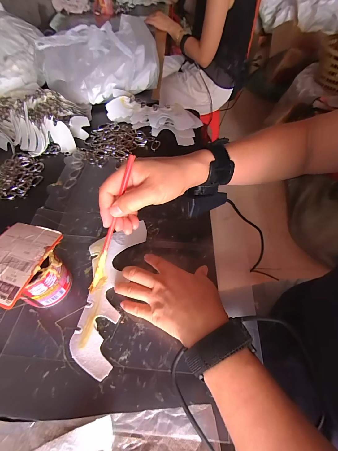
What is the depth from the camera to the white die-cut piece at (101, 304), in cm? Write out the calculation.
Edge pixels: (142, 220), (99, 382)
Real span parallel to the image plane ≈ 23.6 cm
Span in pixels = √((142 − 99)² + (382 − 220)²) = 168 px
Focal length ≈ 220 px
Depth = focal length × real span / span in pixels = 220 × 23.6 / 168 = 30.9 cm
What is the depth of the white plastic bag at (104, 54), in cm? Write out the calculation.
Edge pixels: (43, 75), (155, 44)
Real span parallel to the image plane ≈ 32.4 cm
Span in pixels = √((155 − 43)² + (75 − 44)²) = 116 px
Depth = focal length × real span / span in pixels = 220 × 32.4 / 116 = 61.4 cm
